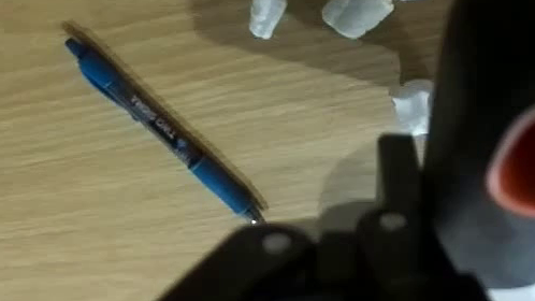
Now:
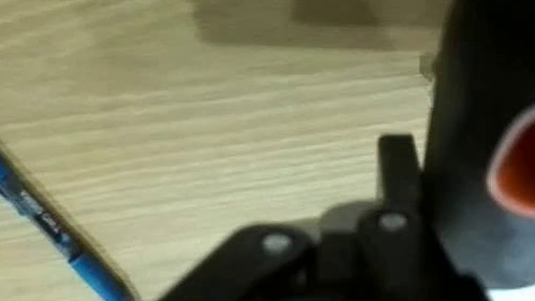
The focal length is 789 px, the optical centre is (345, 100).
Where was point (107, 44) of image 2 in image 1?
out of view
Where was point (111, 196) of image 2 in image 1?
[221, 99]
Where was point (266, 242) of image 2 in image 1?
on the gripper
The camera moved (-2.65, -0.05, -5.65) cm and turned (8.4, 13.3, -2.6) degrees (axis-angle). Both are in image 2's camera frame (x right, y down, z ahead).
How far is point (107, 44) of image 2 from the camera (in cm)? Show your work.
Same point in image 1: out of view, so can't triangulate
Estimated depth ~ 38.8 cm
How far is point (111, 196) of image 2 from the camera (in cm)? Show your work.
Same point in image 1: (221, 99)
Lens distortion: small
Corrected for the turn = (221, 99) rotated by (-8.4, -13.3, 2.6) degrees = (17, 209)
Disparity in x = 17 - 111 = -94 px
Pixels from centre = 17 - 345 = -328 px
Depth = (focal length * move right - pixels from centre * move ahead) / disparity = (789 * (-2.65) - (-328) * (-5.65)) / (-94) = (-2090.85 - 1853.2) / (-94) = -3944.05 / (-94) = 42.0 cm
